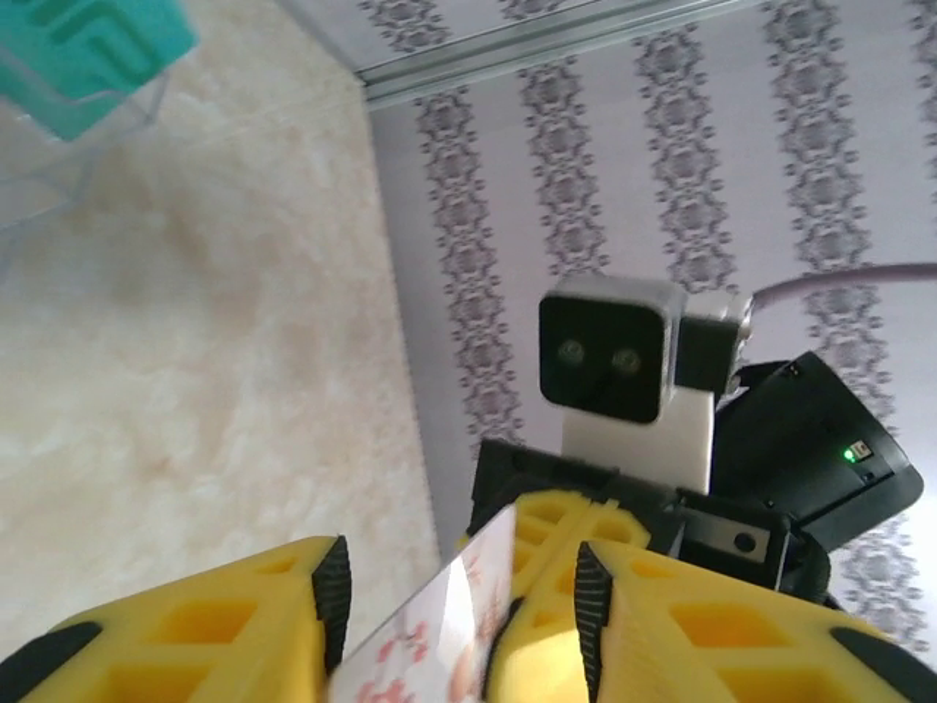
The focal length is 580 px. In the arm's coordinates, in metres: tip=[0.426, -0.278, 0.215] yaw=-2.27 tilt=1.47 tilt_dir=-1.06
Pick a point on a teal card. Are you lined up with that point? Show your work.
Teal card: at (95, 44)
Spot straight below the gripper: (428, 570)
Gap right in the image ≈ -0.060 m
Gap up in the image ≈ 0.139 m
Image right, in the arm's axes = (cos(yaw), sin(yaw)) = (cos(-2.27), sin(-2.27)) = (-0.644, -0.765)
Image up, in the arm's axes = (-sin(yaw), cos(yaw)) = (0.765, -0.644)
Move = gap right × image right + gap up × image up = -0.060 × (-0.644, -0.765) + 0.139 × (0.765, -0.644) = (0.145, -0.044) m
Target = tip + move = (0.426, -0.278) + (0.145, -0.044) = (0.571, -0.322) m
Length of the move = √(0.145² + (-0.044)²) = 0.152 m
Lined up (within 0.02 m)? 0.152 ≥ 0.02, so no
